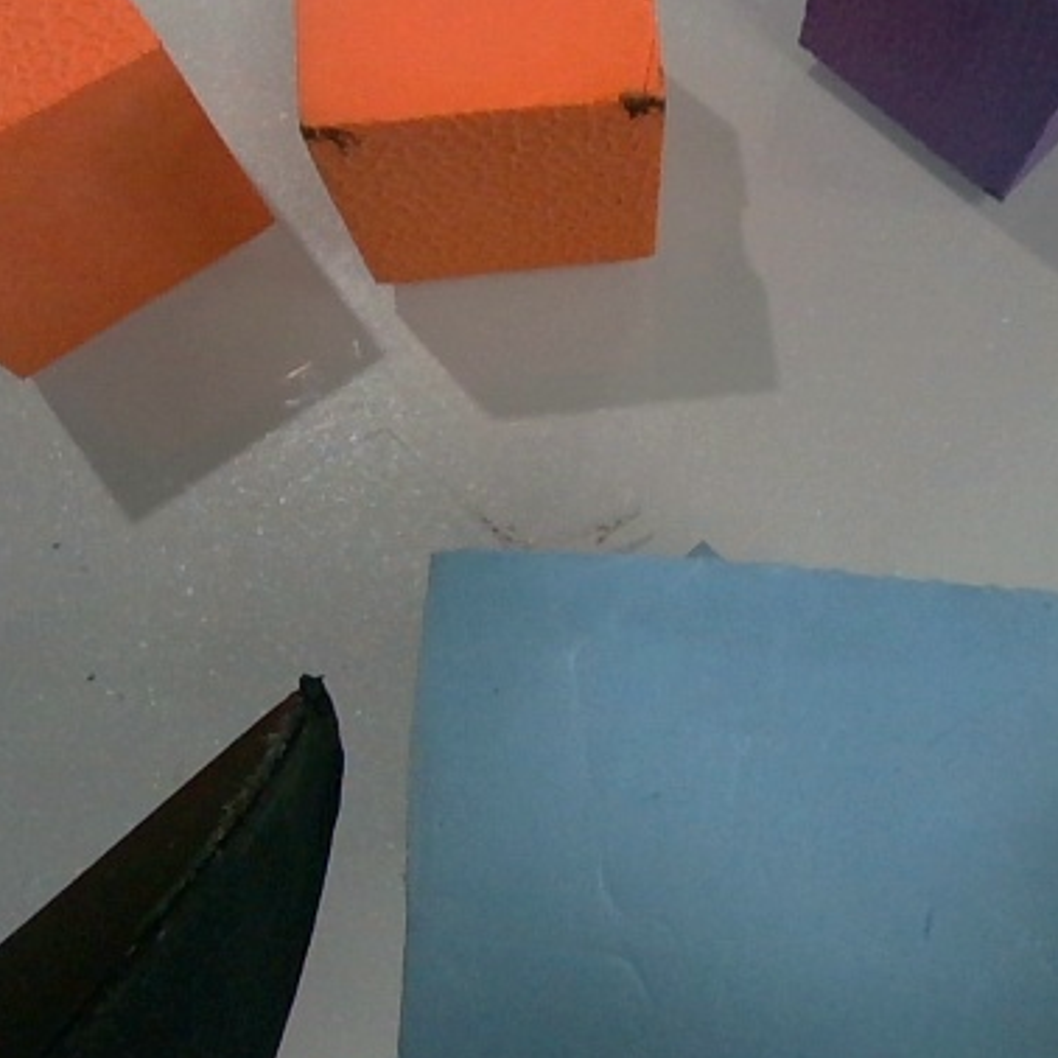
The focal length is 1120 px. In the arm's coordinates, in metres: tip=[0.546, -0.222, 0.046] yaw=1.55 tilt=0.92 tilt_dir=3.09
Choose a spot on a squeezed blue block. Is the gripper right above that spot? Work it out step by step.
Squeezed blue block: pixel (757, 824)
Where the gripper would land: (763, 670)
Error right in the image ≈ -0.002 m
Error up in the image ≈ -0.014 m
Image right, in the arm's axes = (cos(yaw), sin(yaw)) = (cos(1.55), sin(1.55)) = (0.021, 1.000)
Image up, in the arm's axes = (-sin(yaw), cos(yaw)) = (-1.000, 0.021)
Move = error right × image right + error up × image up = -0.002 × (0.021, 1.000) + (-0.014) × (-1.000, 0.021) = (0.014, -0.002) m
New position = tip + move = (0.546, -0.222) + (0.014, -0.002) = (0.560, -0.224) m
Length of the move = √(0.014² + (-0.002)²) = 0.014 m
Lined up (within 0.02 m)? 0.014 < 0.02, so yes
